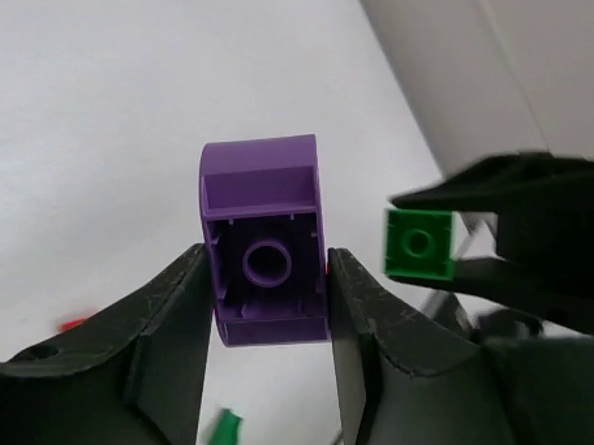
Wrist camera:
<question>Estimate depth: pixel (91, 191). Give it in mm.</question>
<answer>It's 386 millimetres away.</answer>
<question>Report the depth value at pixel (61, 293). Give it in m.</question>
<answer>Roughly 0.354 metres from the viewpoint.</answer>
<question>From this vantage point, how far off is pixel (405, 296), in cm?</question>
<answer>Estimated at 64.9 centimetres.</answer>
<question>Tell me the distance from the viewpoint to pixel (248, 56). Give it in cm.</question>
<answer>Close to 54.9 centimetres.</answer>
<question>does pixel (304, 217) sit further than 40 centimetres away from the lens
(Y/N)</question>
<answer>N</answer>
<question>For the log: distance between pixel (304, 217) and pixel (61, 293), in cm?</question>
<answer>About 27.4 centimetres.</answer>
